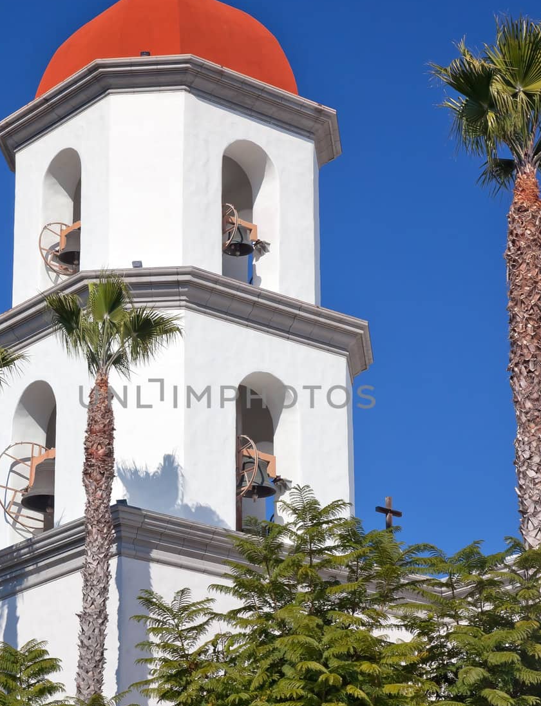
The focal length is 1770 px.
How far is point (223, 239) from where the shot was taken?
97.5ft

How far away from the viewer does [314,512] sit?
67.0 feet

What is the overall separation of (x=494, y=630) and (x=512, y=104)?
6.67 m

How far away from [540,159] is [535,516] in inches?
187

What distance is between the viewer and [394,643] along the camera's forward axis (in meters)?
19.7

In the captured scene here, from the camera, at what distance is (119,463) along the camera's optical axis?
27073 mm

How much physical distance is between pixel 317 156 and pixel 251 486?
6572mm

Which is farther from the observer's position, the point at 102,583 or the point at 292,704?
the point at 102,583

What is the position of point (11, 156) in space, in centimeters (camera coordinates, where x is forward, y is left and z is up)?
(3129, 459, 348)

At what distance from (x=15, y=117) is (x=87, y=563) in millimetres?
9735

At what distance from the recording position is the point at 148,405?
89.8ft

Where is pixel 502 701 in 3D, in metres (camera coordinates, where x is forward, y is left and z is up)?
(18.35, -2.41, -3.61)

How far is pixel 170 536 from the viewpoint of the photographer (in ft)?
85.4

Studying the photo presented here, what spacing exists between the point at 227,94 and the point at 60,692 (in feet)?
34.3

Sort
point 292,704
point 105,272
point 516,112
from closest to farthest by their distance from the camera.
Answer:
point 292,704 < point 516,112 < point 105,272

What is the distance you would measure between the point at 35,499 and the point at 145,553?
3149 mm

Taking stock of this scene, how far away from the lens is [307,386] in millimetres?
29177

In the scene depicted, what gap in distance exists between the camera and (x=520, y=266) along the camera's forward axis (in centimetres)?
2152

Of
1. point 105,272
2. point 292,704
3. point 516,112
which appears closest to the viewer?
point 292,704

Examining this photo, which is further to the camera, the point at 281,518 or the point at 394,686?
the point at 281,518

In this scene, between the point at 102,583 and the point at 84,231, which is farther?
the point at 84,231

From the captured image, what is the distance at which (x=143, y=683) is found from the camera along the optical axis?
67.2 ft

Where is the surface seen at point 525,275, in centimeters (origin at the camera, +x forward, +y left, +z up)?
(2144, -308, 93)
